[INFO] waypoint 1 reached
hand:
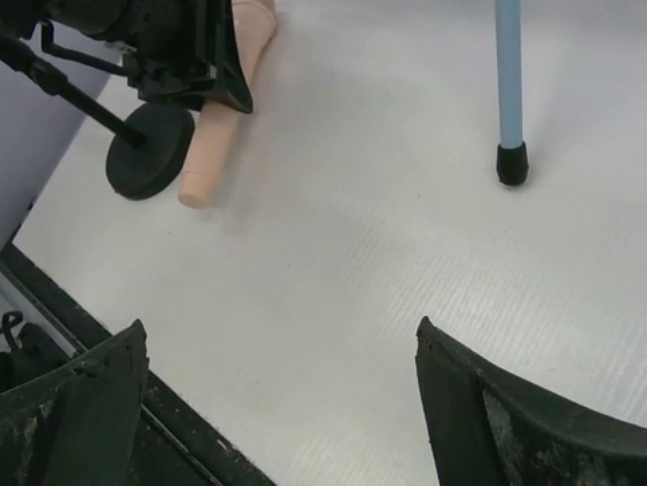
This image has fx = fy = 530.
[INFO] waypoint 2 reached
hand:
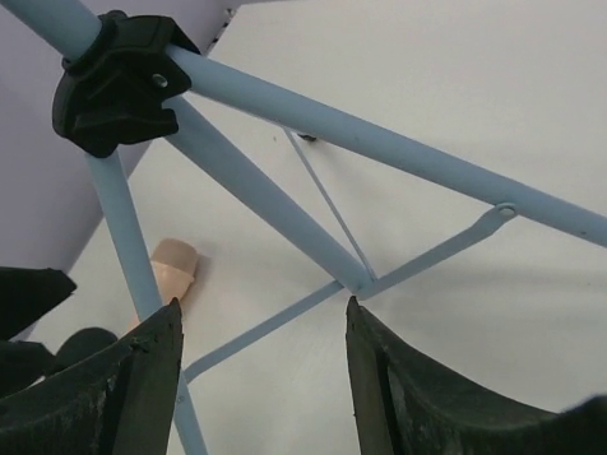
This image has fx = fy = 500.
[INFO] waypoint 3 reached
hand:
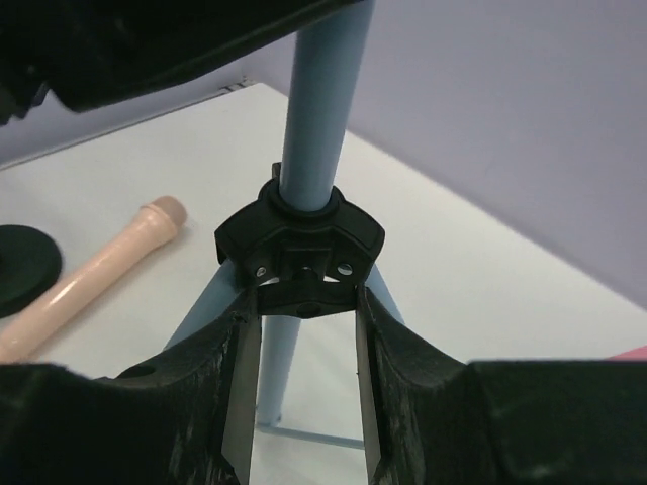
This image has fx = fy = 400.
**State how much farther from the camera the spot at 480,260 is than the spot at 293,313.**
About 15.4 inches.

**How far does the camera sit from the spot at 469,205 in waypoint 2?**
About 14.8 inches.

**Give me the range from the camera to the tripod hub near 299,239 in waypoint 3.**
About 5.5 inches.

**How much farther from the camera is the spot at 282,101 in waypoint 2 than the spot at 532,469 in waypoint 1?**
4.4 inches.

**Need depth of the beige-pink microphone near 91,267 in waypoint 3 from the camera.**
About 15.2 inches.

